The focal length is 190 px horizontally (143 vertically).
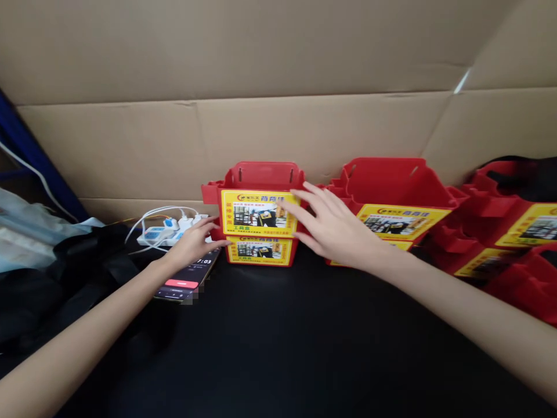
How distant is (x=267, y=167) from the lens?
372mm

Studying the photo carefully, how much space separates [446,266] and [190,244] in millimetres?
505

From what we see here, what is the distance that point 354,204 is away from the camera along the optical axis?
0.306 metres

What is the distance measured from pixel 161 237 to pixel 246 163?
31.5cm

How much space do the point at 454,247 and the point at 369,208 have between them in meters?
0.234

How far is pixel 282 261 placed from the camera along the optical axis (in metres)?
0.394

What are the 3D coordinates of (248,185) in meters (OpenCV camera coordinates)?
(-0.065, -0.067, 0.390)

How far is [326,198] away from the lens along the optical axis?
247mm

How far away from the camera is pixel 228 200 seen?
11.49 inches

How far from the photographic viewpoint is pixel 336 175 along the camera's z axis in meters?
0.400

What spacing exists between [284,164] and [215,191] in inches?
6.21

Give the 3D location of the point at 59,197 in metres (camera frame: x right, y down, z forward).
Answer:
(-0.574, -0.041, 0.424)

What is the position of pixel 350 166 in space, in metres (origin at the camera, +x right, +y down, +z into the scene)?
(0.129, -0.103, 0.351)

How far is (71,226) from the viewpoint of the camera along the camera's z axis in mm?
346

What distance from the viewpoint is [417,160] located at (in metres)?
0.355

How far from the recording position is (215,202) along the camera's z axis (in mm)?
306

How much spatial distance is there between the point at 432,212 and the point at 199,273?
0.432 metres
